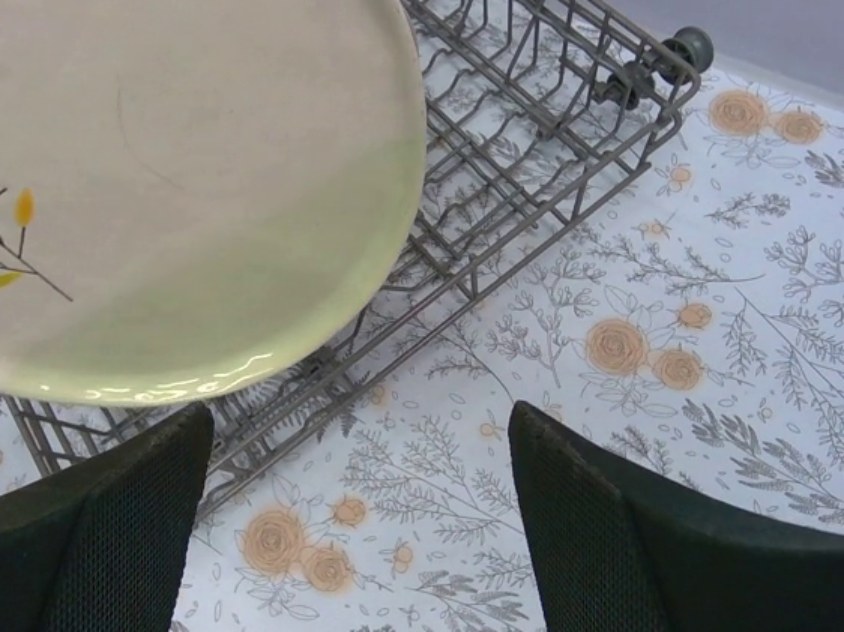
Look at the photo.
Operator: Which way is the rack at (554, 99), left or right of the gripper jaws?
[A] right [B] left
Robot: A
Operator: remaining end effector advance to the rack?
[A] 194 millimetres [B] 350 millimetres [C] 632 millimetres
Robot: B
